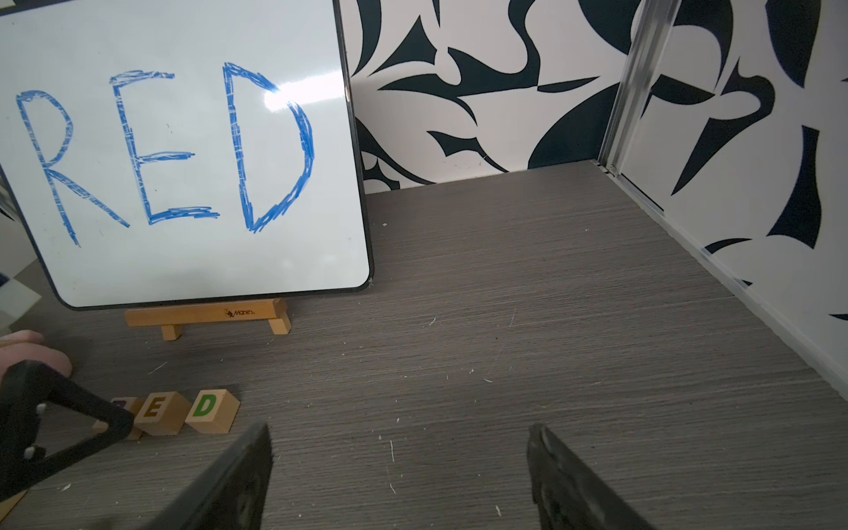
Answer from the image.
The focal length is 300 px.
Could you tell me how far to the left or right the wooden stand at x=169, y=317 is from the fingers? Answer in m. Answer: Roughly 0.296 metres to the left.
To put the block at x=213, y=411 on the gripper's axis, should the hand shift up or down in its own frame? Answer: Shift down.
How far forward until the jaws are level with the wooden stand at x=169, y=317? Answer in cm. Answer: Still 23.3 centimetres.
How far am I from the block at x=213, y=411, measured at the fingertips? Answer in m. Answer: Looks like 0.290 metres.
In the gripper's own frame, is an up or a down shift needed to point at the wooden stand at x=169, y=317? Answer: Move the gripper down.
